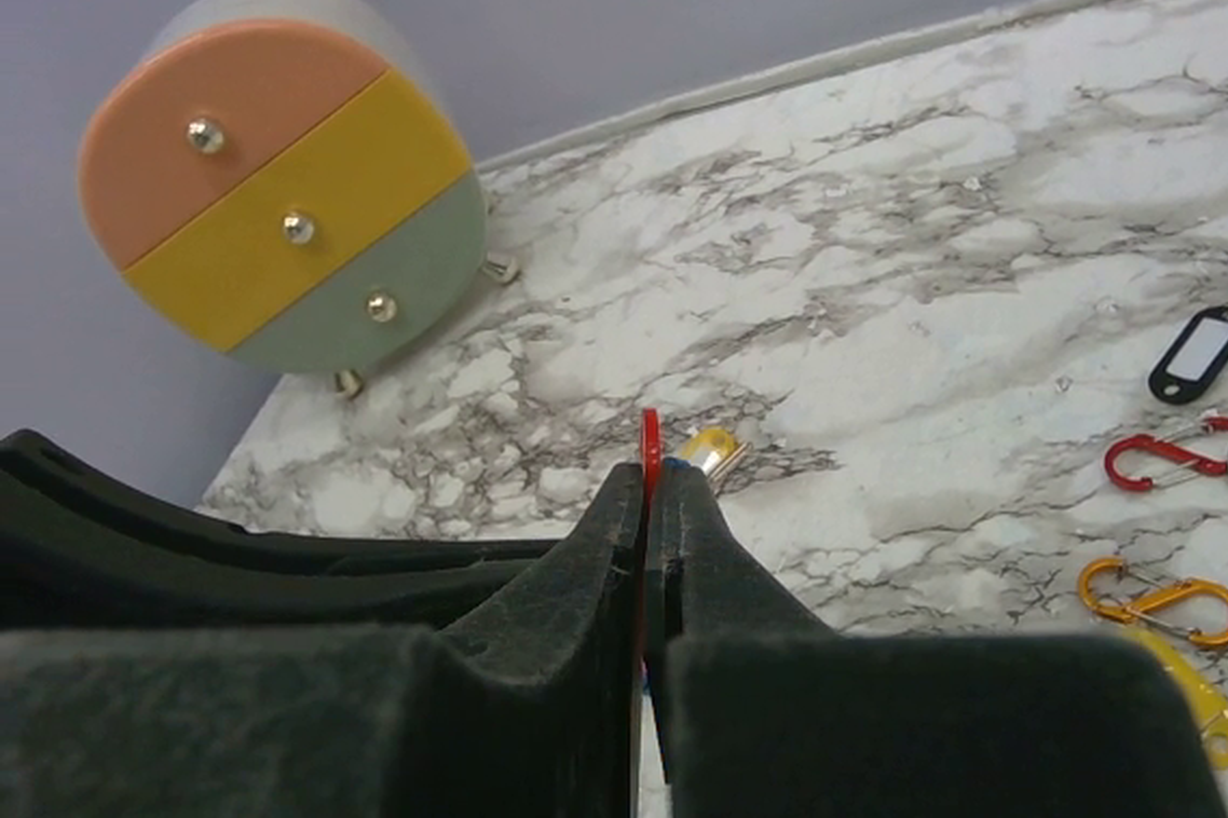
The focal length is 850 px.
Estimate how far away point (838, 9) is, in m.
0.620
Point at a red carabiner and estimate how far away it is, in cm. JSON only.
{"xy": [1144, 443], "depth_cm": 32.2}
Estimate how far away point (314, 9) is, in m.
0.538
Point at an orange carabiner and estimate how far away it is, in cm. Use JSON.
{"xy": [1168, 594], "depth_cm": 28.7}
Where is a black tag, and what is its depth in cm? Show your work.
Position in the image: (1211, 339)
Edge pixels: (1177, 337), (1220, 370)
Apparent span = √((1220 - 1177)² + (370 - 337)²) = 54 px
Physical span ≈ 2.1 cm
Distance from the camera = focal length · physical span / apparent span = 850 · 2.1 / 54 = 33.1 cm
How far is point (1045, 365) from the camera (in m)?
0.372
